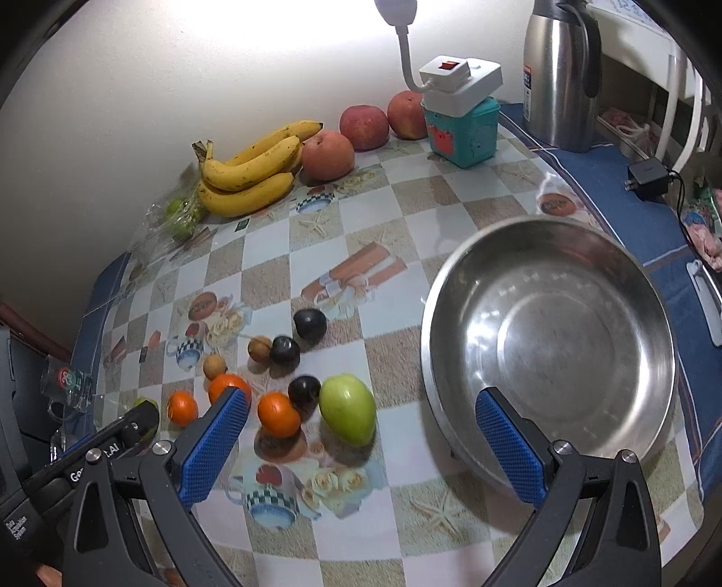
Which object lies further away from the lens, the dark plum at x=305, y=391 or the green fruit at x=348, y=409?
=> the dark plum
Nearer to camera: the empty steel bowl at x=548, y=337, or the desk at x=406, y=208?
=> the empty steel bowl
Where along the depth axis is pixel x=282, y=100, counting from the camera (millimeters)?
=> approximately 346 mm
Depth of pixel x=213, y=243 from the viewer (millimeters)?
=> approximately 359 mm
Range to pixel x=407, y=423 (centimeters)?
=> approximately 19.1 cm
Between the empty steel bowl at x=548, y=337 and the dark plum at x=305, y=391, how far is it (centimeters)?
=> approximately 20.0 cm
